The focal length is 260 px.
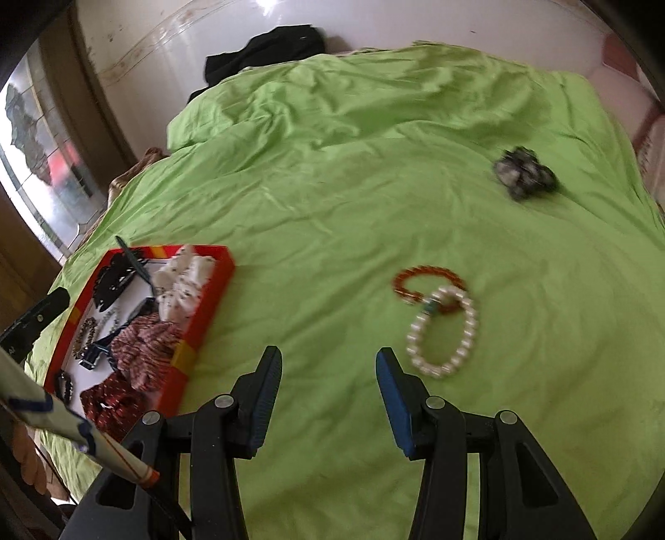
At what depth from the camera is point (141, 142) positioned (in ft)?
2.663

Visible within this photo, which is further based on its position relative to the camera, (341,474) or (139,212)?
(139,212)

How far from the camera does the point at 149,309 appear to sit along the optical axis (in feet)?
0.740

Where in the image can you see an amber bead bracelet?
(423,283)

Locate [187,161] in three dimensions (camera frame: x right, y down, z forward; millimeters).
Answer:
(-283, -250, 410)

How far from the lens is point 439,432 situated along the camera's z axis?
0.200ft

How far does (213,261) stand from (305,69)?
0.422 meters

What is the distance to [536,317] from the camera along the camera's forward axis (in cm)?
17.2

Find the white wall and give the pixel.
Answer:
[374, 20]

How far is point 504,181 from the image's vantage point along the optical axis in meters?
0.272

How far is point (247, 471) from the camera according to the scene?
14.2 cm

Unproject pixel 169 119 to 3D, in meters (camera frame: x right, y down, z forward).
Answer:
(-0.663, -0.696, 0.739)

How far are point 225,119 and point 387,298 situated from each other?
519 mm

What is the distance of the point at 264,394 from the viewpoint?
0.280ft

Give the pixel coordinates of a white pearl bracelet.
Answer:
(444, 332)

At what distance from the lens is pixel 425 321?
0.182 m

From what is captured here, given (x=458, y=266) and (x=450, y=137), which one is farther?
(x=450, y=137)

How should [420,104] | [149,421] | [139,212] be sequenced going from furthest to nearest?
[139,212] → [420,104] → [149,421]

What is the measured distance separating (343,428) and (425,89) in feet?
1.555

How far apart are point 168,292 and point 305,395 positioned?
176mm

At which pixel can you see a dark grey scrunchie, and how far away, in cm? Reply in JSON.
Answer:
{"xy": [523, 170], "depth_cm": 24.4}
